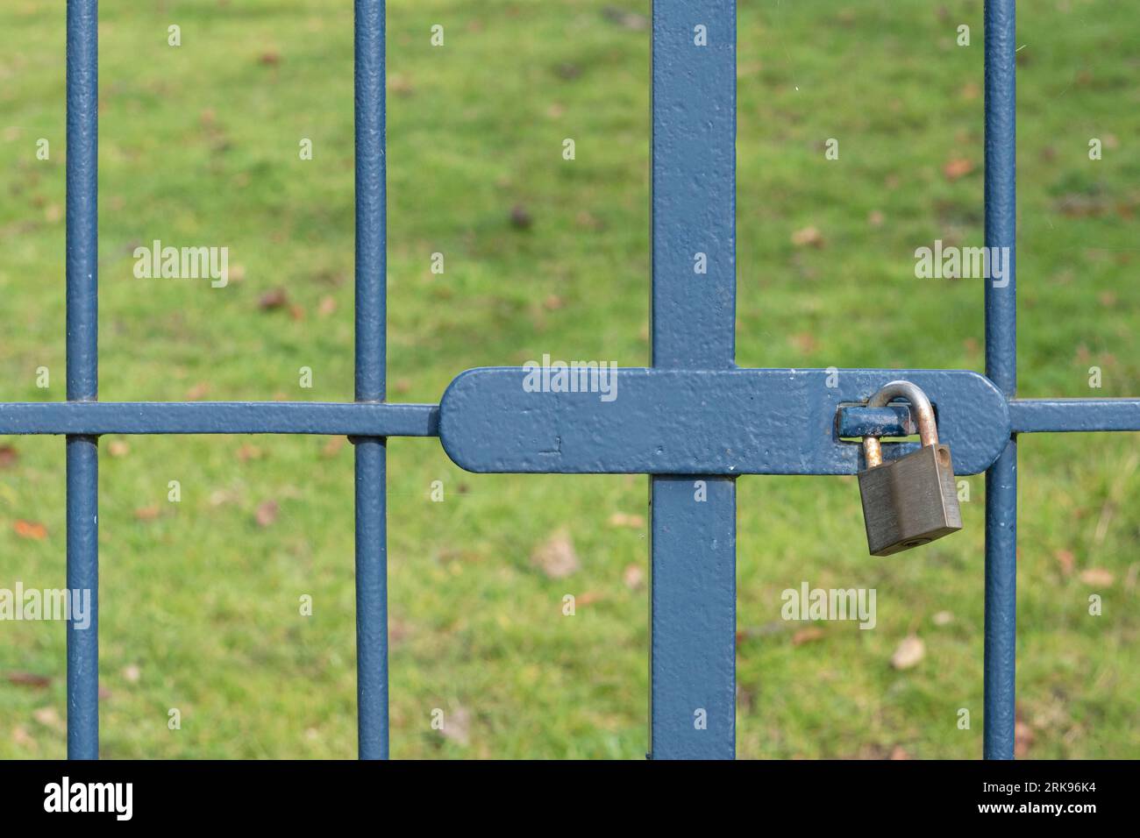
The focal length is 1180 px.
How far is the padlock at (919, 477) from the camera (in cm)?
114.4
